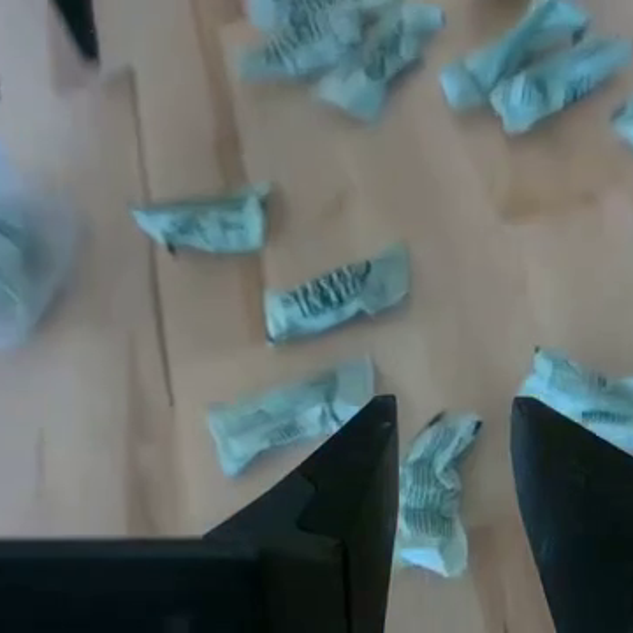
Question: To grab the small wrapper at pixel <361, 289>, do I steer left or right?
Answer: Left

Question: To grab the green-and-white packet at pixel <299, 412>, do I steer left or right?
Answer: Left

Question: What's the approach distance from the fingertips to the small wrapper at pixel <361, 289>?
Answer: Roughly 8.7 centimeters

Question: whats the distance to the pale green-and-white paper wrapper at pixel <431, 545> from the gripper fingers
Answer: Roughly 7.1 centimeters

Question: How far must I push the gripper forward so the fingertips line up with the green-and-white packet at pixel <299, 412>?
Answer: Roughly 6.7 centimeters

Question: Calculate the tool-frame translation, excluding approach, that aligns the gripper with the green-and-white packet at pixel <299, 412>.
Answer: Left: 4.4 centimeters; down: 3.5 centimeters

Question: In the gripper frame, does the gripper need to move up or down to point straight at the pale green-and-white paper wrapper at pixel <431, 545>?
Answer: Down

